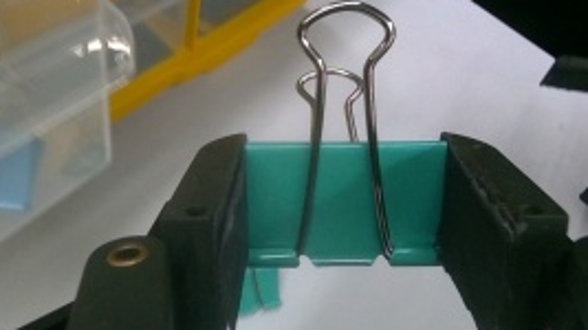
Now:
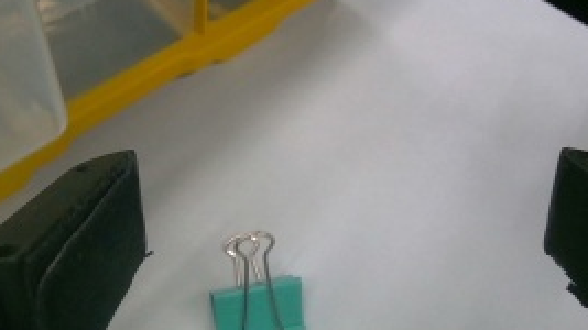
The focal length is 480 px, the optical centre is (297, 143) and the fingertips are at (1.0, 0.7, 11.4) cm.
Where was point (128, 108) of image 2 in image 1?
[127, 116]
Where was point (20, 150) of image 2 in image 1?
[78, 179]
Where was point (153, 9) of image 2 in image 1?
[151, 32]
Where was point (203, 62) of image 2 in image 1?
[192, 74]
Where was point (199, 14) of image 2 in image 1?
[190, 32]
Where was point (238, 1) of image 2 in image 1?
[224, 17]
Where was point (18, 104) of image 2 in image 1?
[80, 151]
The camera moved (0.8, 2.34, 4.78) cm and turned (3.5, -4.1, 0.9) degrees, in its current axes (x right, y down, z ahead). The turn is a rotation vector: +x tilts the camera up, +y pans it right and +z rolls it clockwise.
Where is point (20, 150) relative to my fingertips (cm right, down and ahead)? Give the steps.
Match in image 1: (78, 179)
Lens distortion: small
Corrected for the turn = (78, 179) rotated by (-3.5, 4.1, -0.9) degrees = (118, 210)
Shift in x = 118 - 20 = 98 px
Pixels from centre = 118 - 297 = -179 px
Depth = (focal length * move right - pixels from centre * move ahead) / shift = (480 * 0.8 - (-179) * 4.78) / 98 = (384 - (-855.62)) / 98 = 1239.62 / 98 = 12.6 cm
Right of the camera = (x - centre x) * depth / focal length = (20 - 297) * 12.6 / 480 = -7.3 cm
Down from the camera = (y - centre y) * depth / focal length = (150 - 143) * 12.6 / 480 = 0.2 cm
From the fingertips = (right, down, depth) - fingertips = (-7.3, 0.2, 12.6) - (1.0, 0.7, 11.4) = (-8.3, -0.5, 1.2) cm
Between the fingers? no
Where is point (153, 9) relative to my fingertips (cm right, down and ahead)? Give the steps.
Match in image 1: (151, 32)
Lens distortion: small
Corrected for the turn = (151, 32) rotated by (-3.5, 4.1, -0.9) degrees = (188, 66)
Shift in y = 66 - 9 = 57 px
Pixels from centre = 66 - 143 = -77 px
Depth = (focal length * move down - pixels from centre * move ahead) / shift = (480 * 2.34 - (-77) * 4.78) / 57 = (1123.2 - (-368.06)) / 57 = 1491.26 / 57 = 26.2 cm
Right of the camera = (x - centre x) * depth / focal length = (153 - 297) * 26.2 / 480 = -7.9 cm
Down from the camera = (y - centre y) * depth / focal length = (9 - 143) * 26.2 / 480 = -7.3 cm
From the fingertips = (right, down, depth) - fingertips = (-7.9, -7.3, 26.2) - (1.0, 0.7, 11.4) = (-8.9, -8.0, 14.8) cm
Between the fingers? no
